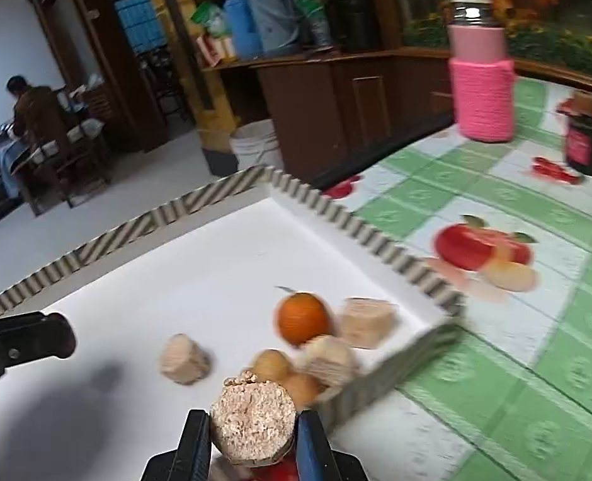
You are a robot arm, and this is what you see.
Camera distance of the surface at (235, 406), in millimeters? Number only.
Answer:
111
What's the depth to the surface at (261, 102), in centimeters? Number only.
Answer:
207.7
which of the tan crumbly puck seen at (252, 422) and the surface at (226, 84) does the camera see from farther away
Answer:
surface at (226, 84)
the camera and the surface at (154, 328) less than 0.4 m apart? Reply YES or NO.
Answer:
YES.
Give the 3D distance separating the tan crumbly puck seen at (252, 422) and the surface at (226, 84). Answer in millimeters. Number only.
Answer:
2097
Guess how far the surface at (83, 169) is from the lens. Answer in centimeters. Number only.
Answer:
304.2
